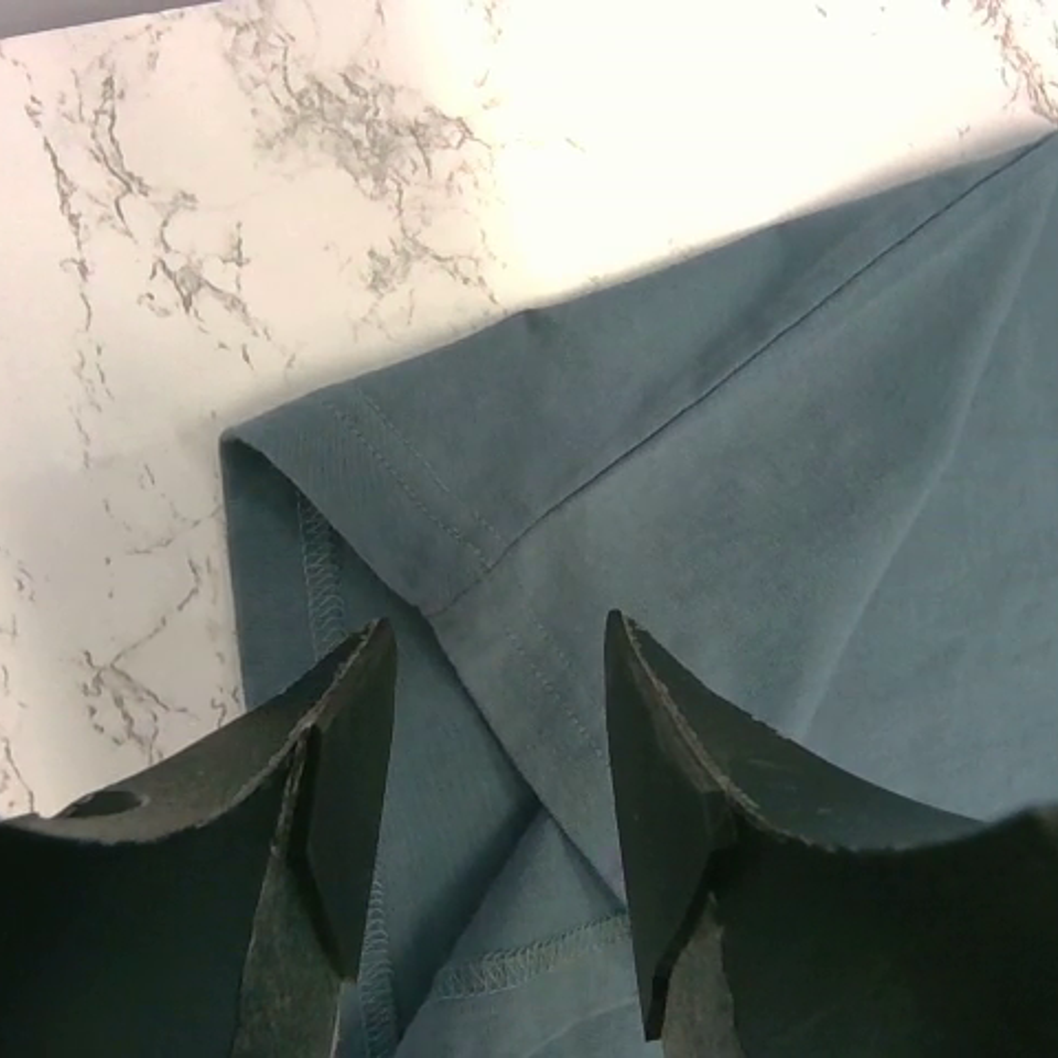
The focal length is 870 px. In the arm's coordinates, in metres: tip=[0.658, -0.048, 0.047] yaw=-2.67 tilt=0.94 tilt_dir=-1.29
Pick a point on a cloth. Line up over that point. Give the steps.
Cloth: pixel (871, 450)
Spot straight below the gripper: (467, 630)
Offset right in the picture ≈ 0.088 m
Offset up in the picture ≈ 0.037 m
Picture right, in the arm's axes = (cos(yaw), sin(yaw)) = (cos(-2.67), sin(-2.67)) = (-0.891, -0.454)
Picture up, in the arm's axes = (-sin(yaw), cos(yaw)) = (0.454, -0.891)
Move = offset right × picture right + offset up × picture up = 0.088 × (-0.891, -0.454) + 0.037 × (0.454, -0.891) = (-0.062, -0.073) m
New position = tip + move = (0.658, -0.048) + (-0.062, -0.073) = (0.596, -0.121) m
Distance to move = √((-0.062)² + (-0.073)²) = 0.096 m
Lined up to begin with (within 0.02 m)? 0.096 ≥ 0.02, so no
